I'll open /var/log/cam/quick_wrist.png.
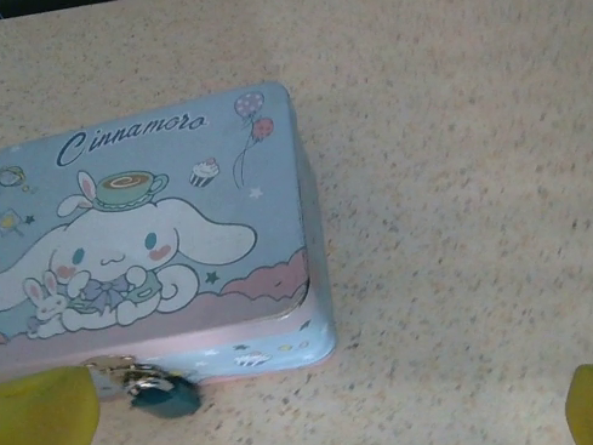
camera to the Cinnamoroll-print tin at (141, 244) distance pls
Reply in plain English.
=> It's about 209 mm away.
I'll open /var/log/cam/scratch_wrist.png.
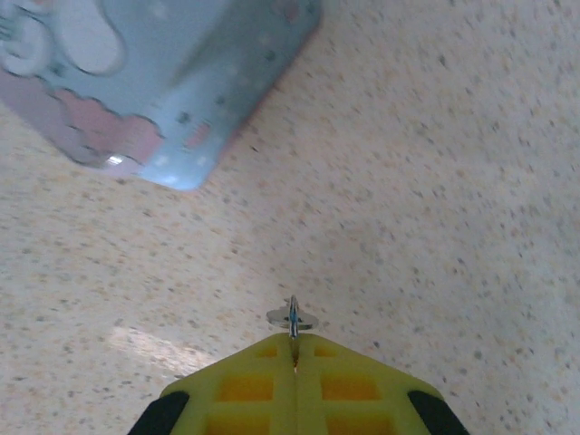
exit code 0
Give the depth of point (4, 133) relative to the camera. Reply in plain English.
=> Depth: 212 mm.
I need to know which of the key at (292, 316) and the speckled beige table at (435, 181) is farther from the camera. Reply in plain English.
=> I'd go with the speckled beige table.
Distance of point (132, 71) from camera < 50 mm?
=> no
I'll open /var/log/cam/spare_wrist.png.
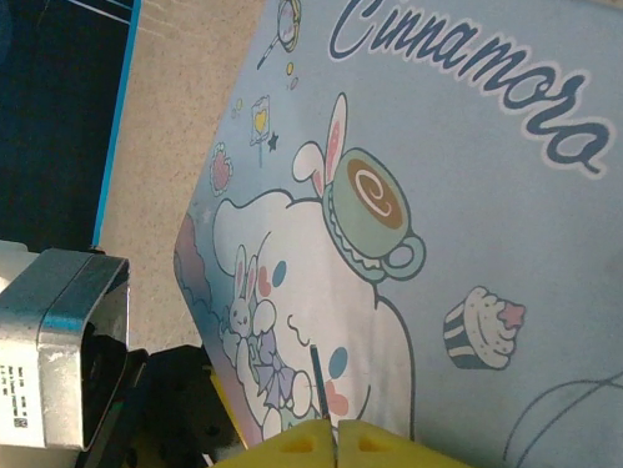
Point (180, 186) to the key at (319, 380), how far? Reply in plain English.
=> They're about 328 mm apart.
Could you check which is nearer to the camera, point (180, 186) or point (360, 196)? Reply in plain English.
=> Point (360, 196).
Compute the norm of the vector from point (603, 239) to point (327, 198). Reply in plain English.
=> Roughly 68 mm in a straight line.
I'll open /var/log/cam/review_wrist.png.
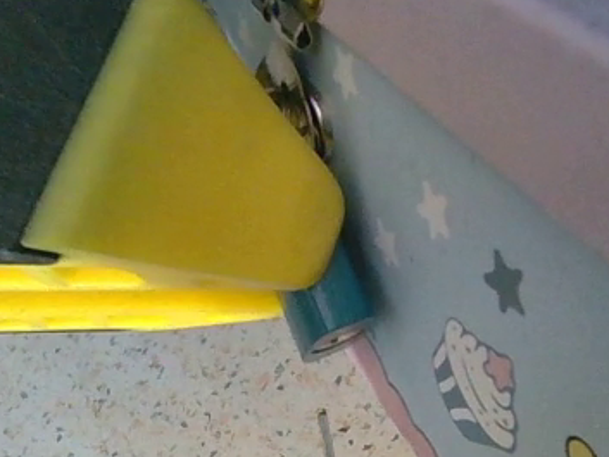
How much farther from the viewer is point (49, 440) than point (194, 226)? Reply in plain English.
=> Close to 154 mm.
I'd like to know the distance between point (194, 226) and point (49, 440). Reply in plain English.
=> About 187 mm, straight-line.
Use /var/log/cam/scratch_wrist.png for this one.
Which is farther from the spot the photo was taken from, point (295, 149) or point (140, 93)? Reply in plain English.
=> Probably point (295, 149).
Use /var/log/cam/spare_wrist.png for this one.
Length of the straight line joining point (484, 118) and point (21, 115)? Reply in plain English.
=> Just about 669 mm.
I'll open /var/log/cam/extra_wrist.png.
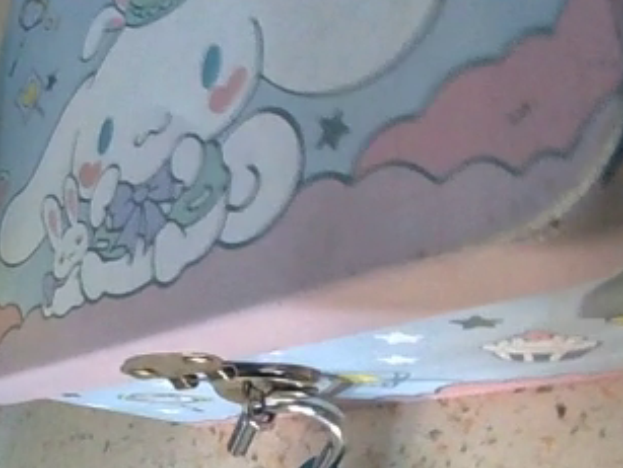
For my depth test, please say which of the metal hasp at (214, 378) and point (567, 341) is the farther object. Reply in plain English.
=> The metal hasp at (214, 378), I'd say.
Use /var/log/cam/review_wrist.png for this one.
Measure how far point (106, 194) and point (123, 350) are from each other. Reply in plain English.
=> Somewhere around 180 mm.
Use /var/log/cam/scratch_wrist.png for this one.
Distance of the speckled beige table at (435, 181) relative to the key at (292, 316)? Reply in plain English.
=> Straight line: 118 mm.
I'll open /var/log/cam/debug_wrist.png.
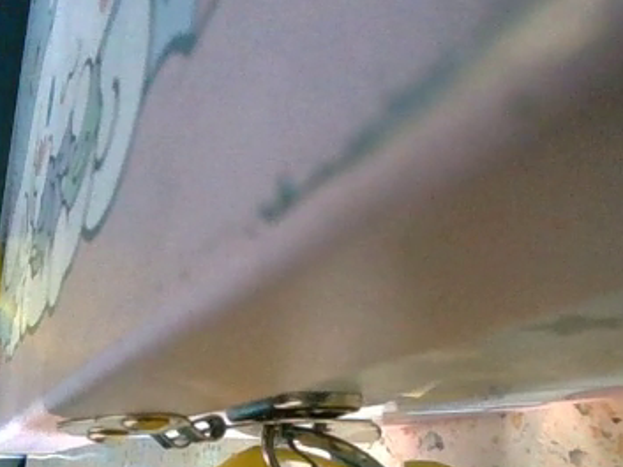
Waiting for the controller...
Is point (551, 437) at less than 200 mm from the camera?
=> yes
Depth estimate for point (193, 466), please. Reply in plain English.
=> About 241 mm.
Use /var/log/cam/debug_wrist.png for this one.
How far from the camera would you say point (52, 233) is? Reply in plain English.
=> 76 mm or so.
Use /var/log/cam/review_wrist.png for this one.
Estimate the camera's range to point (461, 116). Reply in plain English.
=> It's roughly 67 mm from the lens.
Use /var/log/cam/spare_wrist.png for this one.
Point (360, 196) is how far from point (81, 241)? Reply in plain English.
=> Somewhere around 652 mm.
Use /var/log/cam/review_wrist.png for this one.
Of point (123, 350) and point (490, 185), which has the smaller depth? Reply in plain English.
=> Closer: point (490, 185)
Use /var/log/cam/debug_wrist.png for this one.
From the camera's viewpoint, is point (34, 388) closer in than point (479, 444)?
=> yes
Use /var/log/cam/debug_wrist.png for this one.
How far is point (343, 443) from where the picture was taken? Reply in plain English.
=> It's 87 mm away.
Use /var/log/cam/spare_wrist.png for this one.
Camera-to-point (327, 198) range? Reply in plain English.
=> Its depth is about 126 mm.
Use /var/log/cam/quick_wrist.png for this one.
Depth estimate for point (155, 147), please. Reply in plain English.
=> Roughly 238 mm.
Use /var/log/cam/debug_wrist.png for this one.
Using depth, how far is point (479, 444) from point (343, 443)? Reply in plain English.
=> Estimated: 40 mm.
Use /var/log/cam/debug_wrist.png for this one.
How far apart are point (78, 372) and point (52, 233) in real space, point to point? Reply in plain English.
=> Around 22 mm, point to point.
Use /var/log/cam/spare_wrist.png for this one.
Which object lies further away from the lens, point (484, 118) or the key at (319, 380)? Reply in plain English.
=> the key at (319, 380)
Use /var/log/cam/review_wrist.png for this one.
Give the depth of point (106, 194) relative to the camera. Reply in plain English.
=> Estimated at 72 mm.
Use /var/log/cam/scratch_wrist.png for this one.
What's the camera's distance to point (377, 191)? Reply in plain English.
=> It's roughly 177 mm from the lens.
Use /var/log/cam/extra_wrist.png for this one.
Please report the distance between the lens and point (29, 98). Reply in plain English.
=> Point (29, 98) sits about 193 mm away.
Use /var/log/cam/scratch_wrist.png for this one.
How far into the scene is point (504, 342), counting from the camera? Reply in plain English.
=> About 164 mm from the camera.
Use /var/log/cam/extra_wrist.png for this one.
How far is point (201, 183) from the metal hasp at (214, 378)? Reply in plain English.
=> Best guess: 37 mm.
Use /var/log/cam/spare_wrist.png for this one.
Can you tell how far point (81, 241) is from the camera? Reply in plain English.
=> Maybe 681 mm.
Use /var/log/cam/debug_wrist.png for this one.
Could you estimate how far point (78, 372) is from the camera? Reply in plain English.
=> 59 mm.
